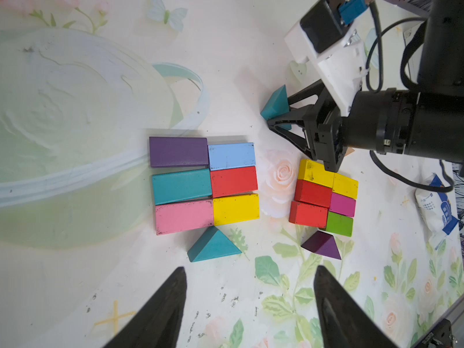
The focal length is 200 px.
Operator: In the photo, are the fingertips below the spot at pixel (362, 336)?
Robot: No
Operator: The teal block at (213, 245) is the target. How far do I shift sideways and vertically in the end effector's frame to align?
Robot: 4.2 centimetres left, 7.6 centimetres down
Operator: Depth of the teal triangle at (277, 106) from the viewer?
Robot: About 26.5 centimetres
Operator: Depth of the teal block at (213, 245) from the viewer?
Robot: About 21.0 centimetres
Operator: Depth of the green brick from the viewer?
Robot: About 31.5 centimetres
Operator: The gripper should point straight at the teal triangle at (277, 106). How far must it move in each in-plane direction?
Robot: 3.3 centimetres right, 3.8 centimetres up
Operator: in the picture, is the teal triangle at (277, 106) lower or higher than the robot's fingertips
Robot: Higher
